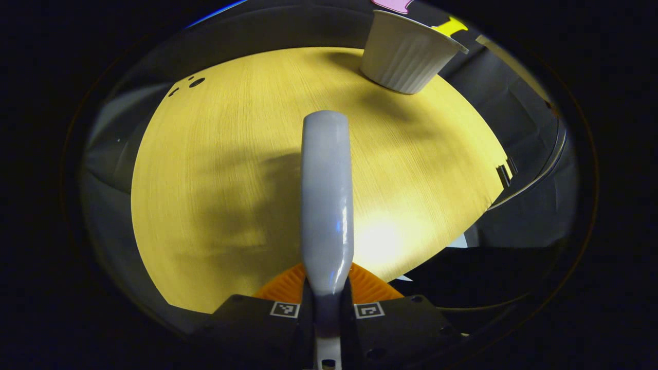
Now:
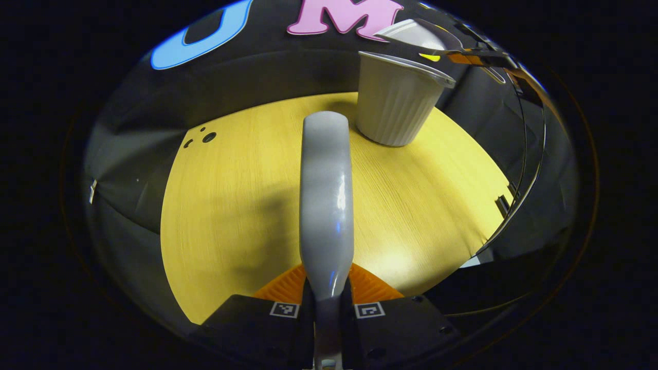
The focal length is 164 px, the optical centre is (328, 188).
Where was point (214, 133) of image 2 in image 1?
[201, 79]
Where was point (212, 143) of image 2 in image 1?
[199, 91]
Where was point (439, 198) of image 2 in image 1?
[448, 152]
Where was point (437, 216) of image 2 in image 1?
[448, 169]
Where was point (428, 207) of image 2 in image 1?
[439, 159]
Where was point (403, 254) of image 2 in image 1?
[418, 204]
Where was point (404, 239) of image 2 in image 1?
[418, 188]
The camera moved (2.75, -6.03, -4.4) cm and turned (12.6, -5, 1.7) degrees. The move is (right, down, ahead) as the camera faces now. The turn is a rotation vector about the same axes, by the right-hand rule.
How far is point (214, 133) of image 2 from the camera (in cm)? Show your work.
Match in image 1: (201, 79)
Lens distortion: too large to triangulate
Depth by eye ≈ 38.9 cm
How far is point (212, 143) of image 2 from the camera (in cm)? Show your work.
Match in image 1: (199, 91)
Lens distortion: too large to triangulate
Depth by eye ≈ 36.7 cm
